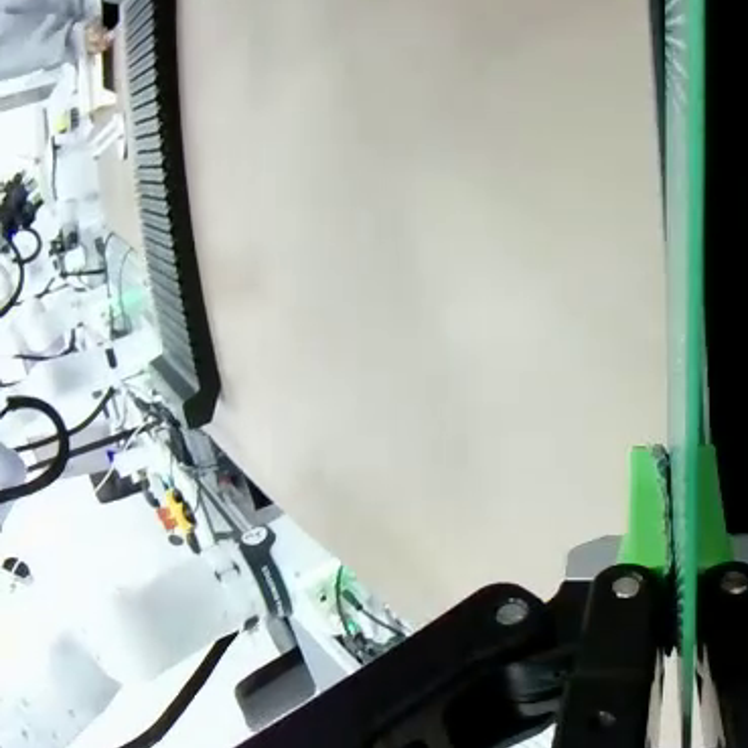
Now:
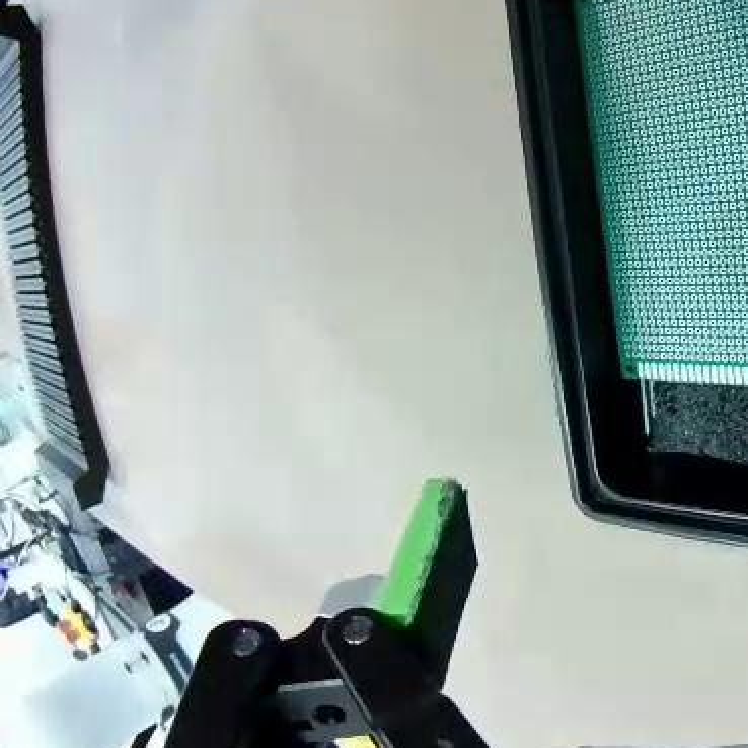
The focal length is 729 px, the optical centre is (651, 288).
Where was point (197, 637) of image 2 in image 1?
[292, 552]
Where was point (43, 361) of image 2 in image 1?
[162, 280]
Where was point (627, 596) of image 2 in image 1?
hidden
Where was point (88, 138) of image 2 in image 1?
[217, 75]
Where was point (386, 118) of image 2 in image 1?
[520, 116]
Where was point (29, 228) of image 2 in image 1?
[156, 152]
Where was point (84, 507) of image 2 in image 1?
[192, 427]
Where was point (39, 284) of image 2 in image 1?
[164, 209]
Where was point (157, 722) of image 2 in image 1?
[238, 631]
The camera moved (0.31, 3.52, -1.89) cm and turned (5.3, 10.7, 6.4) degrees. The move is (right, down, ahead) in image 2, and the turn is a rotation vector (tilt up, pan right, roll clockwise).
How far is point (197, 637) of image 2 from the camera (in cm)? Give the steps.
In image 1: (292, 552)
Lens distortion: too large to triangulate
Depth by eye ≈ 70.8 cm
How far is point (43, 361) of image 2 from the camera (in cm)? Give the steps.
In image 1: (162, 280)
Lens distortion: too large to triangulate
Depth by eye ≈ 54.9 cm
